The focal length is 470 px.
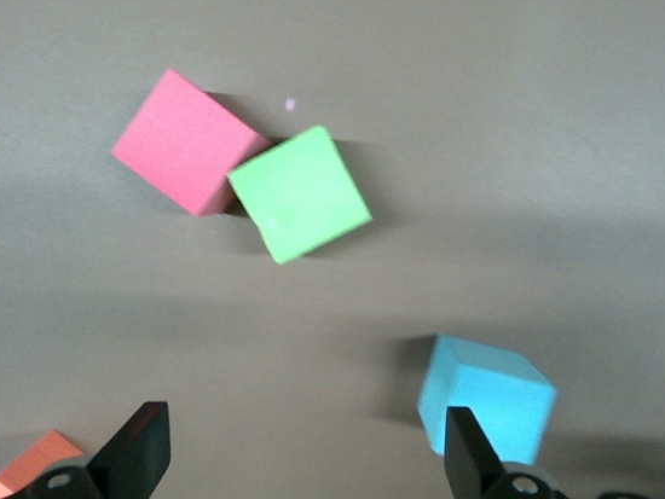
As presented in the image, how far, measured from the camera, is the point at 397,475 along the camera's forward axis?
0.350 m

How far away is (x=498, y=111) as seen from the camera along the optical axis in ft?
1.033

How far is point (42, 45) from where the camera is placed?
1.033 feet

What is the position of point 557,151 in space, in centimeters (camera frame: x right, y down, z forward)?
(15.4, -6.7, 31.7)

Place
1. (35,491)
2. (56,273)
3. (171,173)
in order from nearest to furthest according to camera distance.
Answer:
(35,491)
(171,173)
(56,273)

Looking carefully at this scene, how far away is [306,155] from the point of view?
0.860ft

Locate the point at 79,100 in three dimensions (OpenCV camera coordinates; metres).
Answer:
(-0.172, -0.101, 0.319)

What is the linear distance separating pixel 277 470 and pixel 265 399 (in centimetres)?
5.8

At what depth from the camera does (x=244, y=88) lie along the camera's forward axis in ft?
1.037

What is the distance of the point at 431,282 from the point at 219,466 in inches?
8.31

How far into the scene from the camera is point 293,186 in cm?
26.5

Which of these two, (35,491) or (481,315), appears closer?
(35,491)

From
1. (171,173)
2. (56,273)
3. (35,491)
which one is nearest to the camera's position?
(35,491)

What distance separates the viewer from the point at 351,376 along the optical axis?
1.118 feet

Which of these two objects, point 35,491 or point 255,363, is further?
point 255,363

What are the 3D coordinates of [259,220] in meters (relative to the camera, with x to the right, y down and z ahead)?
(-0.041, -0.016, 0.267)

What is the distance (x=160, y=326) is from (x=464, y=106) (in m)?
0.264

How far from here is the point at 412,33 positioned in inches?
12.19

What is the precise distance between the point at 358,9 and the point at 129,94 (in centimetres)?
16.4

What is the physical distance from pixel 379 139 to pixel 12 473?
32.7cm

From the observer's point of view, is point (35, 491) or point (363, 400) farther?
point (363, 400)

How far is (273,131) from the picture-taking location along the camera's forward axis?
0.319 metres

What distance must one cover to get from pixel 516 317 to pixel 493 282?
31 mm
